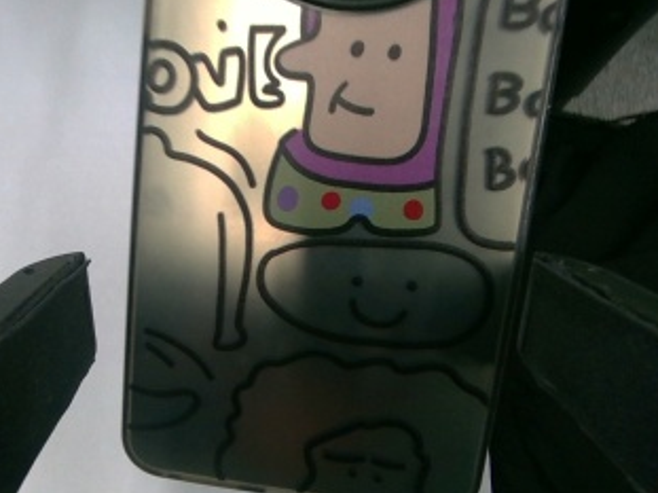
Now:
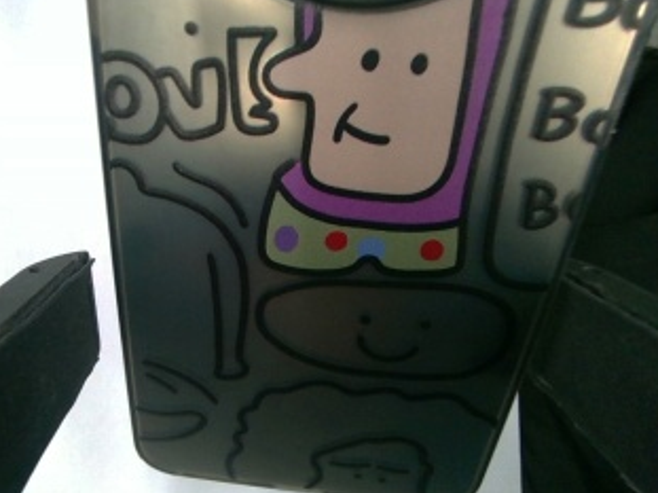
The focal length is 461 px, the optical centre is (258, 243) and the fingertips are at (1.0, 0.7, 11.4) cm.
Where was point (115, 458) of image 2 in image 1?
[107, 459]
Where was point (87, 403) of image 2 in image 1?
[83, 400]
